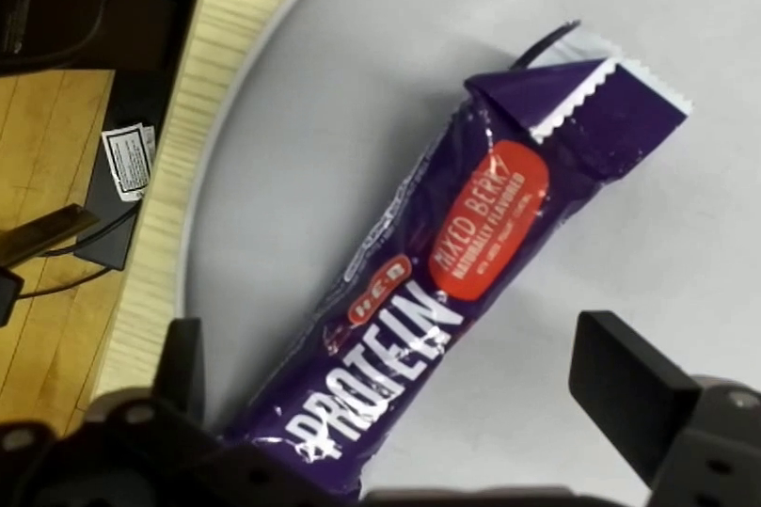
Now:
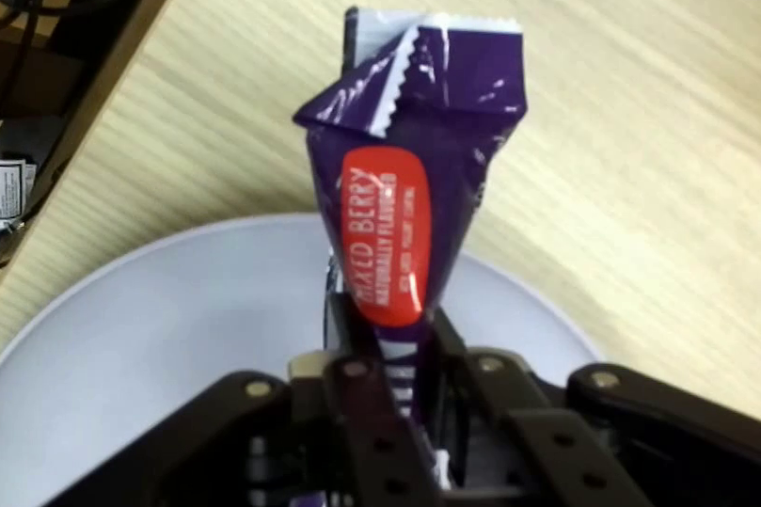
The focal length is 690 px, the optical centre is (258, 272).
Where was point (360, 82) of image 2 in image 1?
moved
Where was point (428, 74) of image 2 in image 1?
moved
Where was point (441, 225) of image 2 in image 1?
moved
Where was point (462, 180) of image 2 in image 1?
moved
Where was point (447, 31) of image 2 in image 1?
moved
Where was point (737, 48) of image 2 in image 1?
out of view
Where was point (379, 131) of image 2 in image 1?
moved
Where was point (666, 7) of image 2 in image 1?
out of view
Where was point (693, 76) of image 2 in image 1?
out of view
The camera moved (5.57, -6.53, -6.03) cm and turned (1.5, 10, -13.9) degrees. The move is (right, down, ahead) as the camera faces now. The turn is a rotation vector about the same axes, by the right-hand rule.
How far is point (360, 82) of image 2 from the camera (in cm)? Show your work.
Match in image 1: it moved, so can't triangulate
Depth by eye: about 12.9 cm
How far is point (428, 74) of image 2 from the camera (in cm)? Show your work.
Match in image 1: it moved, so can't triangulate
Depth by eye: about 12.7 cm
